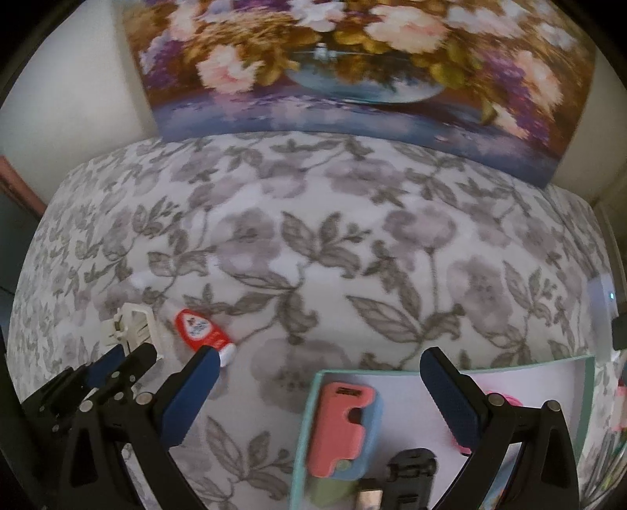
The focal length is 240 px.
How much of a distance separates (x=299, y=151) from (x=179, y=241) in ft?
0.539

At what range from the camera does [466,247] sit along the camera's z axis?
0.631 feet

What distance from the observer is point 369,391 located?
139 mm

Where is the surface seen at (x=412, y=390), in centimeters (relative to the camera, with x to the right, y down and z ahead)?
(6.8, 8.2, 15.1)

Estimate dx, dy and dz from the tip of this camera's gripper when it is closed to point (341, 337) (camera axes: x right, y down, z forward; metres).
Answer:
(0.016, 0.009, 0.044)

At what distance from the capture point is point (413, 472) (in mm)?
111

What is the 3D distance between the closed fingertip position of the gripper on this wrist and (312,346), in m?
0.046

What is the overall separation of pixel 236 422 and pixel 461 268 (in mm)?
227

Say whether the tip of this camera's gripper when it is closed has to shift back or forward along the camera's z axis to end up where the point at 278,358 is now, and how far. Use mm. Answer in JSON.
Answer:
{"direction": "forward", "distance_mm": 42}

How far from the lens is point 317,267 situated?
0.638 ft

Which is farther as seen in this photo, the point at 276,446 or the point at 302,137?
the point at 302,137

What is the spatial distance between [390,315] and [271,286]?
0.096 metres

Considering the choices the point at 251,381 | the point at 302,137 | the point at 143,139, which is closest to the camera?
the point at 251,381

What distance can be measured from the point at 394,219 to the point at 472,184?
0.120m

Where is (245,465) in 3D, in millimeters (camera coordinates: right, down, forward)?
(-57, 149, 141)

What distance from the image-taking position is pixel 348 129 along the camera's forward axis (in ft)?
0.820

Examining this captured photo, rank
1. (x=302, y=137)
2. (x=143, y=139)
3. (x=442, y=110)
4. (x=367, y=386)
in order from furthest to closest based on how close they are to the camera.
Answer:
(x=143, y=139) → (x=302, y=137) → (x=442, y=110) → (x=367, y=386)

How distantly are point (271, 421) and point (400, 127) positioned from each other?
320mm

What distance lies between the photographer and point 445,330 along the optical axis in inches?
6.63

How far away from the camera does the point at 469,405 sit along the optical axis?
61mm

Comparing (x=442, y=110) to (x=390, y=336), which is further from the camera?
(x=442, y=110)

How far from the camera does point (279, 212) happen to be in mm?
217

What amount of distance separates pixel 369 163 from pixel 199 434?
30.6cm

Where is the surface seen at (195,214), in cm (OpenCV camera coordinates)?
(-12.9, -6.6, 22.6)

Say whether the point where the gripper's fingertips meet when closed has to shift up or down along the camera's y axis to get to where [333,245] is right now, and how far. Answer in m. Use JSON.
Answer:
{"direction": "up", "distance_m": 0.063}

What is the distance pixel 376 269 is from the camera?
191 millimetres

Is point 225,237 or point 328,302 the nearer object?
point 328,302
